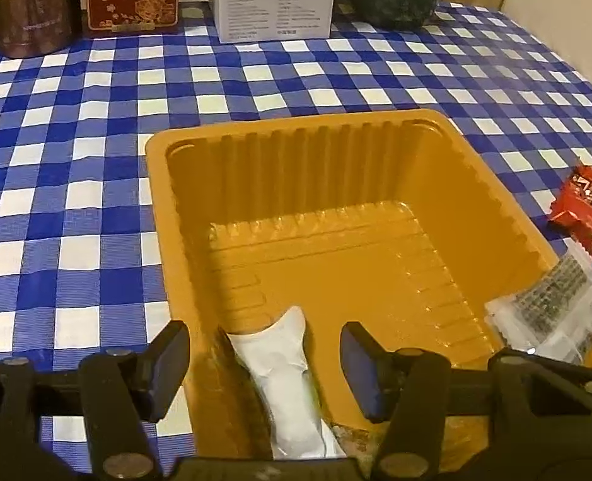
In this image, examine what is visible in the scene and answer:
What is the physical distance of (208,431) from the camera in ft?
0.540

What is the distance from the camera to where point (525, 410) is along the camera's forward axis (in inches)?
2.89

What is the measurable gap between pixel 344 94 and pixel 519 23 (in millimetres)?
483

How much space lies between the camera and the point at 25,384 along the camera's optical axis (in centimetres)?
7.8

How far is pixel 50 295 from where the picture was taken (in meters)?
0.258

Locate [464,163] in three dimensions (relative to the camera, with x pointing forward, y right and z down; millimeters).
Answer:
(301, 115, -51)

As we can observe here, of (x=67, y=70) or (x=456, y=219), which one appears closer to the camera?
(x=456, y=219)

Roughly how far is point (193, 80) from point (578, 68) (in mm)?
578

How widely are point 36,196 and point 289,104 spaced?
24.1cm

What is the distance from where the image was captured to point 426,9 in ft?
1.810

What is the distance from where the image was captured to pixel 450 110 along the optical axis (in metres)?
0.459

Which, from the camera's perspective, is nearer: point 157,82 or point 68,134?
point 68,134

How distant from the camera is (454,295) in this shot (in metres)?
0.302

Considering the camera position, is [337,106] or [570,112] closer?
[337,106]

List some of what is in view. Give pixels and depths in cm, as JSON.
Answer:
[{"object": "checked worktop", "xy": [27, 171], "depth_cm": 32.2}]

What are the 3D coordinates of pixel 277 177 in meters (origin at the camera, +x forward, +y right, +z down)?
(0.312, -0.013, -0.042)

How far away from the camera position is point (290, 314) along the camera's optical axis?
10.60 inches

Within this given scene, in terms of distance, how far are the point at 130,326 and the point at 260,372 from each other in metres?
0.081
